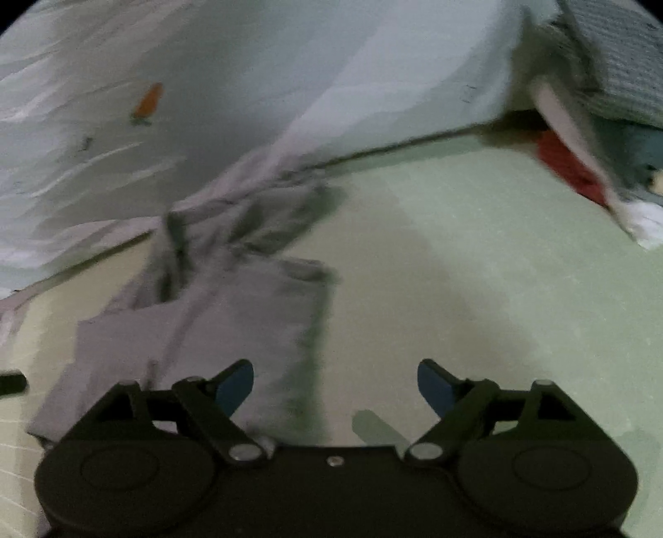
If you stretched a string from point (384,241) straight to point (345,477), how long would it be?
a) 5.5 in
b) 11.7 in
b
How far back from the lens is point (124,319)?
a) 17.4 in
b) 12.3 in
b
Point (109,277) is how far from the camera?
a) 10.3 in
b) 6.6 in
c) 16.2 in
c
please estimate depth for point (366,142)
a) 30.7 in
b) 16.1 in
b
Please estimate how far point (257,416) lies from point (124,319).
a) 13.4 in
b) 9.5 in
b
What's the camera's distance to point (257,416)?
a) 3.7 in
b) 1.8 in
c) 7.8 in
c
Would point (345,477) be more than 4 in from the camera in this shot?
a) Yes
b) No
b
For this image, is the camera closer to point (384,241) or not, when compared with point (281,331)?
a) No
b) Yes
a
